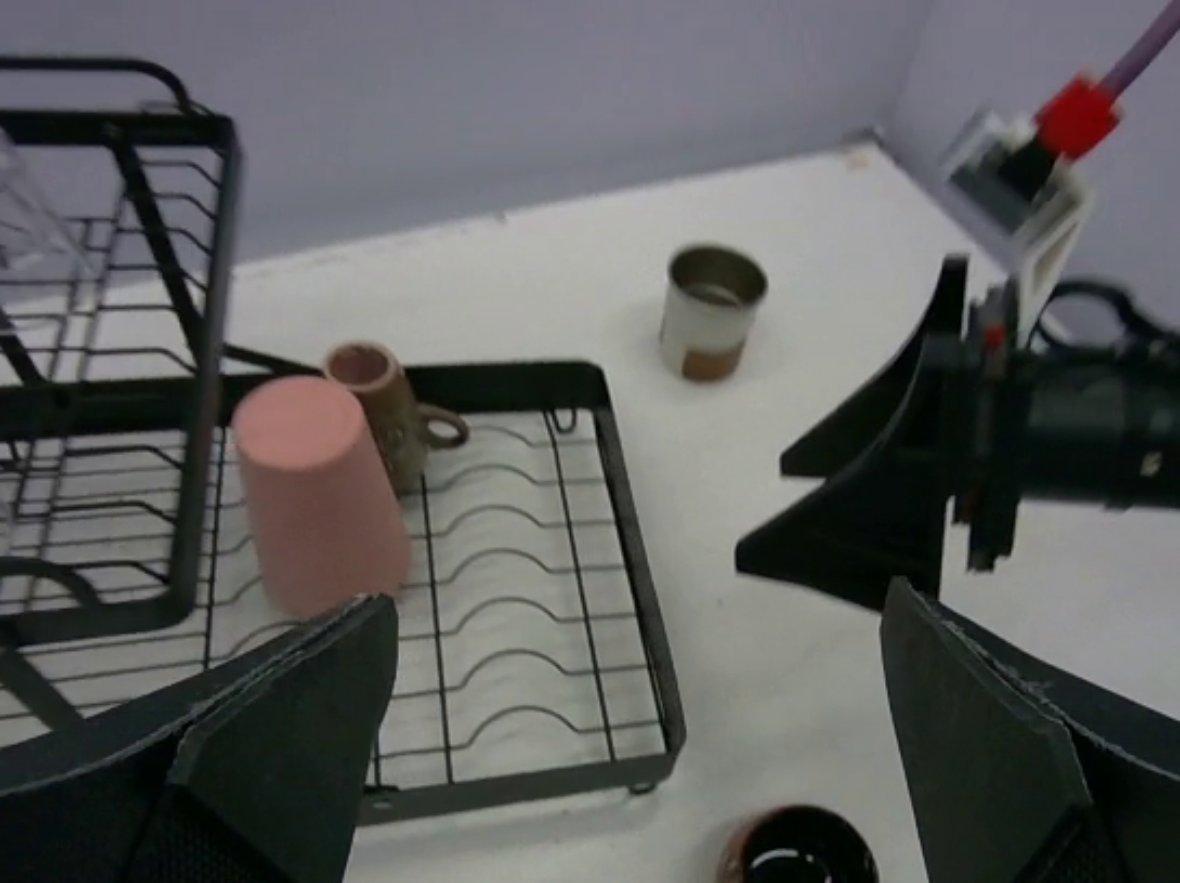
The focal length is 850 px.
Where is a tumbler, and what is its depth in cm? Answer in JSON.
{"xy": [319, 496], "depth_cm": 40.6}
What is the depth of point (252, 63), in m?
0.600
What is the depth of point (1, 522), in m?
0.498
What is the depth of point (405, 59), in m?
0.652
